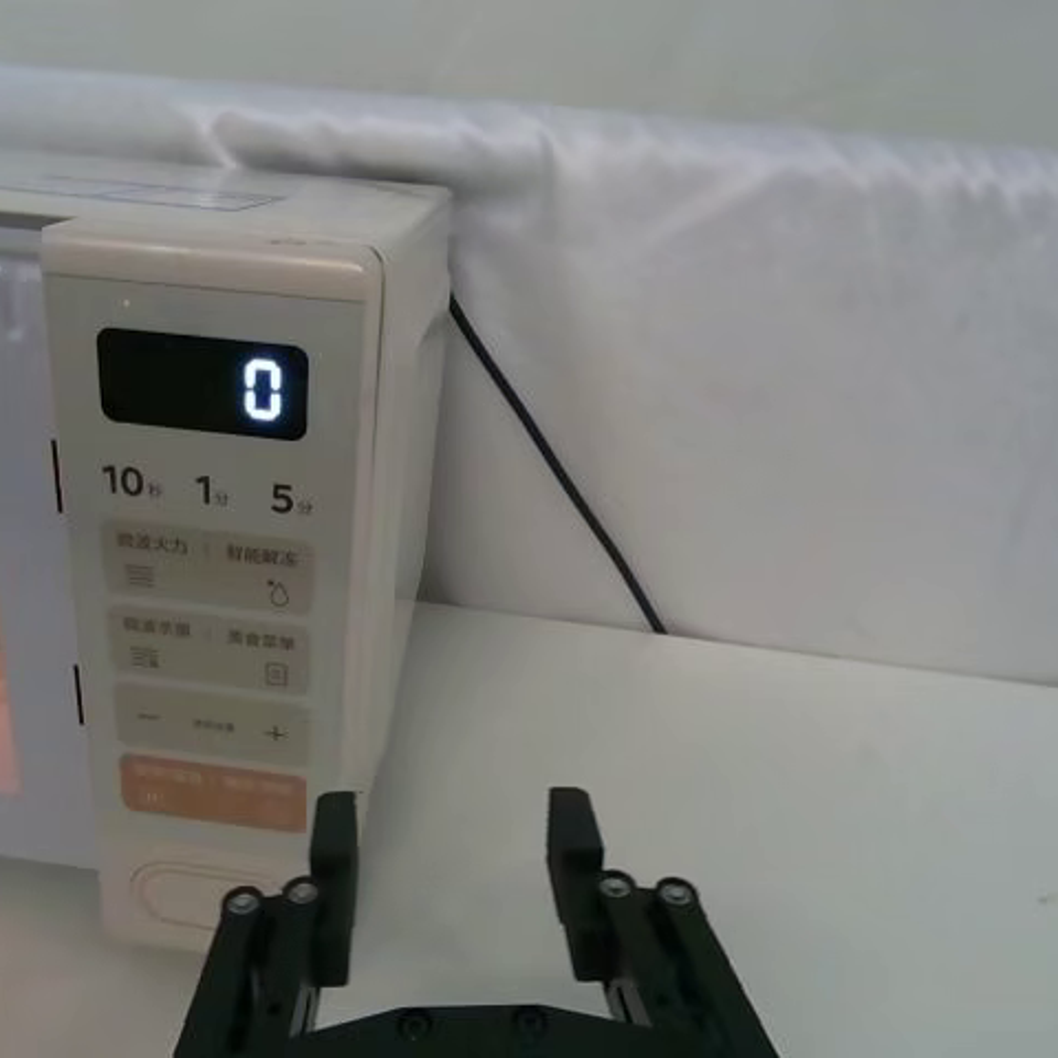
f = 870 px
<question>Which has the larger distance to the camera, the white cloth near column 816, row 362 or the button near column 159, row 717?</question>
<answer>The white cloth</answer>
<question>Longest side of the button near column 159, row 717 — how long? (in metres) A rough figure will do.</question>
<answer>Roughly 0.06 m</answer>
<question>Work out how far the white cloth near column 816, row 362 is from the button near column 159, row 717. (in metres) A rough figure will do.</question>
<answer>Roughly 0.40 m</answer>
